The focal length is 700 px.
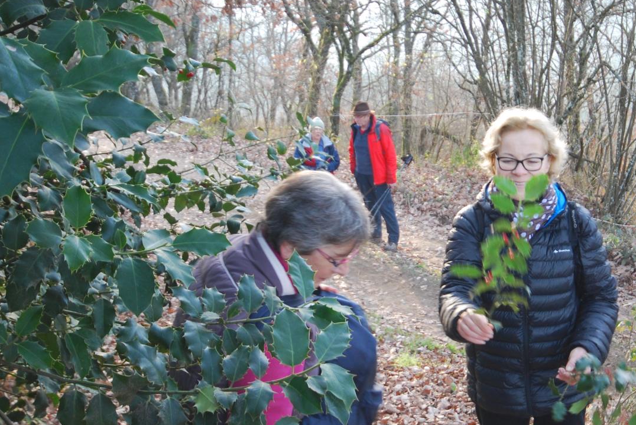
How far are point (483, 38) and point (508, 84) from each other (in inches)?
37.0

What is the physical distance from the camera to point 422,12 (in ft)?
55.2

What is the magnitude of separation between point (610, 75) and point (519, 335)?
9.93m

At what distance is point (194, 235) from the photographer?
4.53ft

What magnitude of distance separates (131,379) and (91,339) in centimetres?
11

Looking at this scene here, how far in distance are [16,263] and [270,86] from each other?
97.2ft

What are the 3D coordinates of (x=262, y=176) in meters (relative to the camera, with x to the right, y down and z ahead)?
(-0.24, -0.16, 3.25)

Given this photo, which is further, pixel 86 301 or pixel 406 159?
pixel 406 159

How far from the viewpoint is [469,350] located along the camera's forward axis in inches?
122

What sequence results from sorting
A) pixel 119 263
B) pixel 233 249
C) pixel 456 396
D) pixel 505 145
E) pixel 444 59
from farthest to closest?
pixel 444 59 → pixel 456 396 → pixel 505 145 → pixel 233 249 → pixel 119 263

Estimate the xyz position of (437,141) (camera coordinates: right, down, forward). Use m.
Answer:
(3.29, -1.95, 19.16)

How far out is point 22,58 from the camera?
3.14 ft

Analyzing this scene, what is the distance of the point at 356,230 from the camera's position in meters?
2.15

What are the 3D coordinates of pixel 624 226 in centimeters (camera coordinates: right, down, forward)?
(493, 22, 1082)

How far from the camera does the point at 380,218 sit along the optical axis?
11334 mm

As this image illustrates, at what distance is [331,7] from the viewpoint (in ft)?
60.6

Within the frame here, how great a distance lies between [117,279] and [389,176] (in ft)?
30.9

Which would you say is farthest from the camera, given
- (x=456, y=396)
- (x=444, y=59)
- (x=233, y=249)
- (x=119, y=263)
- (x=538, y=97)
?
(x=444, y=59)

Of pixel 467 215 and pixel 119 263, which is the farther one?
pixel 467 215

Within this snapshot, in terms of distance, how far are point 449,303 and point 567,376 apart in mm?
648

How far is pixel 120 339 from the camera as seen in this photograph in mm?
1522

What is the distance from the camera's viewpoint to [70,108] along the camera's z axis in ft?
2.92

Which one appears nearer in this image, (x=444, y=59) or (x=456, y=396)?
(x=456, y=396)
